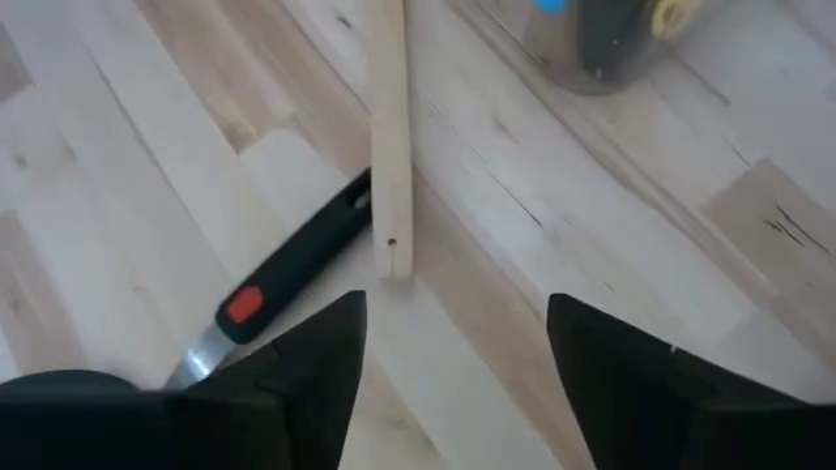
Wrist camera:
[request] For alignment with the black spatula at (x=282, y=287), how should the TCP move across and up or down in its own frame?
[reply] 8.1 centimetres to the left; 4.6 centimetres down
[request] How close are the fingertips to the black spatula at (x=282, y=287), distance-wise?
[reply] 13.6 centimetres
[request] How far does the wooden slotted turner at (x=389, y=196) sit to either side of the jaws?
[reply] 2.5 centimetres to the left
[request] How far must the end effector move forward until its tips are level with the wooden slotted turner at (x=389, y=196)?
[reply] 11.4 centimetres
